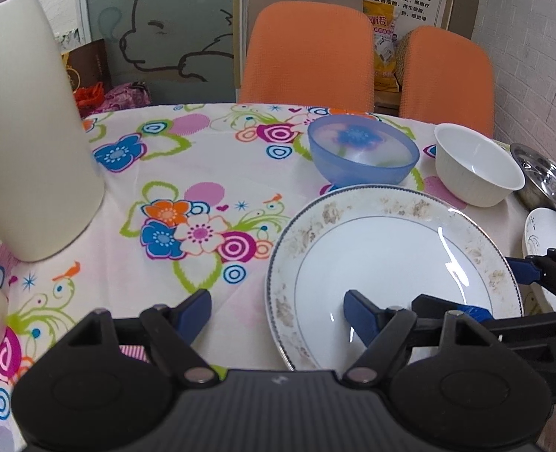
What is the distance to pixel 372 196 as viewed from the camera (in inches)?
7.99

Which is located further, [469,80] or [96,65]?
[96,65]

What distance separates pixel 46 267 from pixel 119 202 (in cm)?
9.4

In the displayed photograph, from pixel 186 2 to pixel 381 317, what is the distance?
1.418 m

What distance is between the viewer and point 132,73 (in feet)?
3.816

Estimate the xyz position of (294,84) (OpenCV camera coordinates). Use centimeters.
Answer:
(4.4, -39.4, 70.3)

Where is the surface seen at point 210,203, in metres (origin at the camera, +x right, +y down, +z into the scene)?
(-0.057, -0.019, 0.229)

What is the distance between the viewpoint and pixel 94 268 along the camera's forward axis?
17.8 cm

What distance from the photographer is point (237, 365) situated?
142 mm

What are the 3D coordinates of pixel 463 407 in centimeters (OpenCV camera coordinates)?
(4.0, 3.9, 4.0)

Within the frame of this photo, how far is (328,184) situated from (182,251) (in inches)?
5.52

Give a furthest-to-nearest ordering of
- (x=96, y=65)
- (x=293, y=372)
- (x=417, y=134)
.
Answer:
(x=96, y=65)
(x=417, y=134)
(x=293, y=372)

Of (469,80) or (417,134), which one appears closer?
(417,134)

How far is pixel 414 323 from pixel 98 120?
47.5 centimetres

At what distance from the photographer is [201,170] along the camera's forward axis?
260mm

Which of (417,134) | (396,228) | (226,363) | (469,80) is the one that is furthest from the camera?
(469,80)

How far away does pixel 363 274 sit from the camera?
7.11 inches

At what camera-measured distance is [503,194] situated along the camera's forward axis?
0.199 meters

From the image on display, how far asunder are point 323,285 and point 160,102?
1.486 meters

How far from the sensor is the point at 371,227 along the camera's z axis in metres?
0.200

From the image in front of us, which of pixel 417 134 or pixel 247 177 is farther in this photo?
pixel 417 134

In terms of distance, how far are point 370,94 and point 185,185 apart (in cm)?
63.1

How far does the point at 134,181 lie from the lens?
247 millimetres
